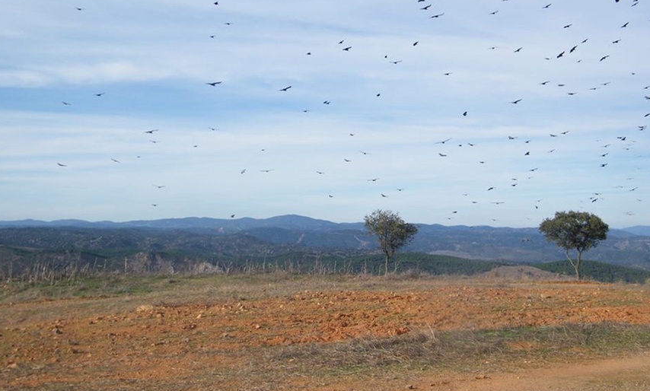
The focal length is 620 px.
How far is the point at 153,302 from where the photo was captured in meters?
20.9

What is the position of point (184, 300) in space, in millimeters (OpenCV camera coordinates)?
(-4800, 3606, 21204)

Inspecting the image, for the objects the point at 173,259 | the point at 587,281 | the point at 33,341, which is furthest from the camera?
the point at 173,259

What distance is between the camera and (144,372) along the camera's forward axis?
1130 cm

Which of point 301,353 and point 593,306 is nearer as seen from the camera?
point 301,353

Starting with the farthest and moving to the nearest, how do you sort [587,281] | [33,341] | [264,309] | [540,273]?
[540,273]
[587,281]
[264,309]
[33,341]

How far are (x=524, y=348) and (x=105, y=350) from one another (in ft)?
29.0

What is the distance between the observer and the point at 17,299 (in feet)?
79.3

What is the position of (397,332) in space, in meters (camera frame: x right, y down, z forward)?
(1.64, 3.09, 13.95)

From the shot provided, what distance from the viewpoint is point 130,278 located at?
107 feet

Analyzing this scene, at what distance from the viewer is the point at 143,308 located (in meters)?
18.3

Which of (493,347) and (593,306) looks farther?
(593,306)

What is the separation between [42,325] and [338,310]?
800 cm

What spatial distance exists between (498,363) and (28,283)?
24535mm

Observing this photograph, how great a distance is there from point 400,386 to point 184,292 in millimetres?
16512

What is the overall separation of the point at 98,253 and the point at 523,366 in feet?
250

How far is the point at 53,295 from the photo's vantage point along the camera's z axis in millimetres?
25649

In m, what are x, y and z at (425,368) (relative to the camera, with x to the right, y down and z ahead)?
(1.75, 3.03, 10.84)

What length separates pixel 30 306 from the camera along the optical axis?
72.0 ft

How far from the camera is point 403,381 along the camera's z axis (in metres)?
10.0

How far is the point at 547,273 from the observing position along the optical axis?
47.1 m

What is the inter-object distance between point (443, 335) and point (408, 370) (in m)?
2.68

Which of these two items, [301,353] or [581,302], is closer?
[301,353]
